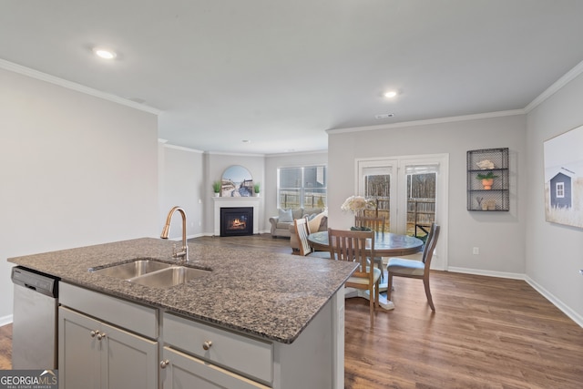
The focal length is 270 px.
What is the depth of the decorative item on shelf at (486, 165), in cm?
416.8
